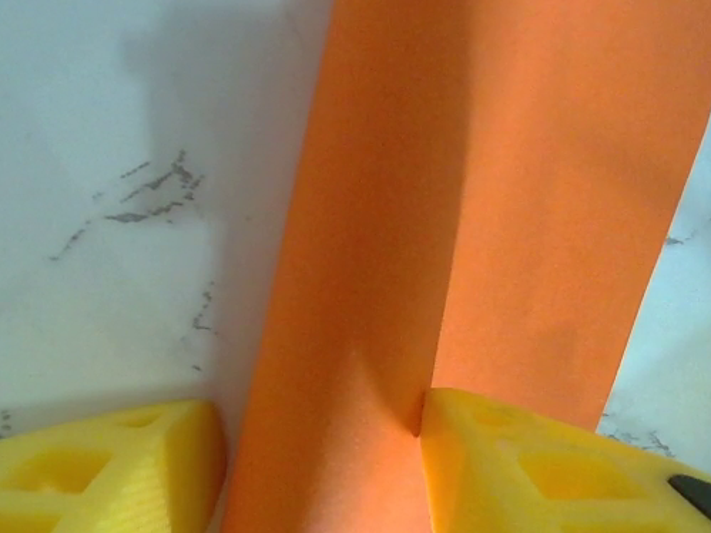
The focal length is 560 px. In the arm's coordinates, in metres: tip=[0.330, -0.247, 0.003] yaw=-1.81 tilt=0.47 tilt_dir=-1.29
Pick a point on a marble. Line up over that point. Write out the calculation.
Marble: pixel (84, 80)
Spot straight below the gripper: (311, 416)
Gap right in the image ≈ -0.030 m
Gap up in the image ≈ 0.055 m
Image right, in the arm's axes = (cos(yaw), sin(yaw)) = (cos(-1.81), sin(-1.81)) = (-0.237, -0.972)
Image up, in the arm's axes = (-sin(yaw), cos(yaw)) = (0.972, -0.237)
Move = gap right × image right + gap up × image up = -0.030 × (-0.237, -0.972) + 0.055 × (0.972, -0.237) = (0.061, 0.016) m
Goal = tip + move = (0.330, -0.247) + (0.061, 0.016) = (0.391, -0.231) m
Distance to move = √(0.061² + 0.016²) = 0.063 m
Lined up before the move (within 0.02 m)? 0.063 ≥ 0.02, so no
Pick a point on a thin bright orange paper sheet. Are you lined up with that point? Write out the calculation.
Thin bright orange paper sheet: pixel (525, 60)
Spot straight below the gripper: (311, 416)
Gap right in the image ≈ 0.038 m
Gap up in the image ≈ 0.058 m
Image right, in the arm's axes = (cos(yaw), sin(yaw)) = (cos(-1.81), sin(-1.81)) = (-0.237, -0.972)
Image up, in the arm's axes = (-sin(yaw), cos(yaw)) = (0.972, -0.237)
Move = gap right × image right + gap up × image up = 0.038 × (-0.237, -0.972) + 0.058 × (0.972, -0.237) = (0.047, -0.051) m
Goal = tip + move = (0.330, -0.247) + (0.047, -0.051) = (0.377, -0.298) m
Distance to move = √(0.047² + (-0.051)²) = 0.069 m
Lined up (within 0.02 m)? 0.069 ≥ 0.02, so no
